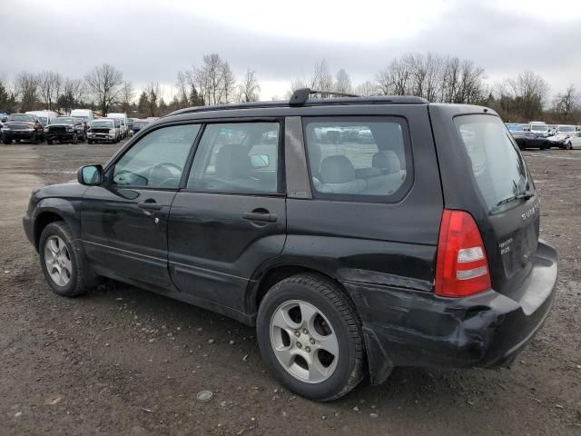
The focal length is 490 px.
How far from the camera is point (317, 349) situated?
282 centimetres

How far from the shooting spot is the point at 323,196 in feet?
9.11

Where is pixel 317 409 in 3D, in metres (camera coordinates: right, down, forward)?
(0.15, 1.09, 2.81)

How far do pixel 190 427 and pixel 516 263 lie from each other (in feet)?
6.53

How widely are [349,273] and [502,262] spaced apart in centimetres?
78

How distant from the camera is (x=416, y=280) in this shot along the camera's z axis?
2406 mm

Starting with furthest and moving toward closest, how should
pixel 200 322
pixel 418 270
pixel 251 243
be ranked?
pixel 200 322, pixel 251 243, pixel 418 270

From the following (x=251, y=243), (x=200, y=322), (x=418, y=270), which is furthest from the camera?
(x=200, y=322)

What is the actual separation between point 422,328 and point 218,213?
1.46m

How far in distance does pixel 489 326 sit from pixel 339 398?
998 mm

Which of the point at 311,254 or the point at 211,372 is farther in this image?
the point at 211,372

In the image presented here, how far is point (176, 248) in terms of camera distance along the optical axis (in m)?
3.45

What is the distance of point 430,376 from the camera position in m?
3.18

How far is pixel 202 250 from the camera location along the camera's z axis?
3.29 meters

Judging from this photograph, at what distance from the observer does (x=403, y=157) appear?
8.43 ft

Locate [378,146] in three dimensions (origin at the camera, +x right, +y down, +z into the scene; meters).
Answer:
(0.48, -0.39, 2.72)

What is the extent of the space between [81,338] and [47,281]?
1.26m

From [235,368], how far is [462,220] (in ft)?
5.93

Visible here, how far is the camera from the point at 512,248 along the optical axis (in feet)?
8.66

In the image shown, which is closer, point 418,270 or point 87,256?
point 418,270

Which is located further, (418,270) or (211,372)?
(211,372)

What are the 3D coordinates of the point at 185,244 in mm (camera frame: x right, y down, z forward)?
(-722, 184, 3385)

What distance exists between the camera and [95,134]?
117 ft
